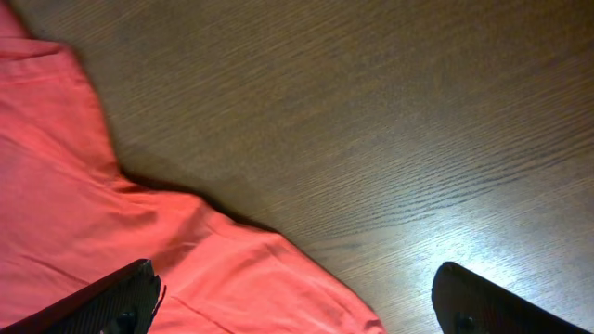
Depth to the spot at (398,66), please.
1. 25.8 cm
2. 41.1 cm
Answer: 1
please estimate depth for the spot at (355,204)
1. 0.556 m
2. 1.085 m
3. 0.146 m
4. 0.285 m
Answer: 4
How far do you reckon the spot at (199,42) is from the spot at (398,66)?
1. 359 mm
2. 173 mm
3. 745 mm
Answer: 2
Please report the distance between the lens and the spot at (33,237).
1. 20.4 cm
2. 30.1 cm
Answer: 2
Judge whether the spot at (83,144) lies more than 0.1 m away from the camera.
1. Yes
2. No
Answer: 1
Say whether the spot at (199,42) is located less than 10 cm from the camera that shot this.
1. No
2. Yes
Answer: 1
